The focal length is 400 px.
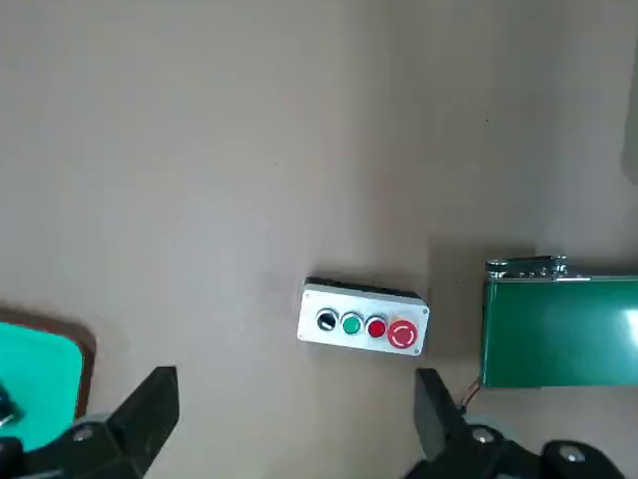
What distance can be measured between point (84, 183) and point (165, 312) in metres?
0.218

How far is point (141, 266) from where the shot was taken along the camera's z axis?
0.593 meters

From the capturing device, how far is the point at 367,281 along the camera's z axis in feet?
1.956

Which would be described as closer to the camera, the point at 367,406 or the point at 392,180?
the point at 392,180

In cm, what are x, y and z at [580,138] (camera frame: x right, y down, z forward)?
(36.9, -14.2, 56.4)

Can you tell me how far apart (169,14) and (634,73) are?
636 mm

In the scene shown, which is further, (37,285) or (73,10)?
(37,285)

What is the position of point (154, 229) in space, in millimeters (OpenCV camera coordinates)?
(-238, -15, 584)

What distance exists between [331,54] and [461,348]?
46.8 centimetres

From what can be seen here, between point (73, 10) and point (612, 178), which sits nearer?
point (73, 10)

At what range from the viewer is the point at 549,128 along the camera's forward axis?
56.1cm

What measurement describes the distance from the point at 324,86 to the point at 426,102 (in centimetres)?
14.2

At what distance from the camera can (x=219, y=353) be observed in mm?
614

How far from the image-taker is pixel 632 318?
21.11 inches

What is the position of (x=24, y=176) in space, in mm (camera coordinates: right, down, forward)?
(-419, -90, 571)

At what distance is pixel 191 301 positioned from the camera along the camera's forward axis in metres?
0.601

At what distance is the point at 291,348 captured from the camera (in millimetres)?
613

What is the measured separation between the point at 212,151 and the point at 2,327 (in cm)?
40.8

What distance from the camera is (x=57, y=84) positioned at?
55.1 cm

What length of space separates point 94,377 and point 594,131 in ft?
2.710

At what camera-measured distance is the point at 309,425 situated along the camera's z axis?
0.634 metres
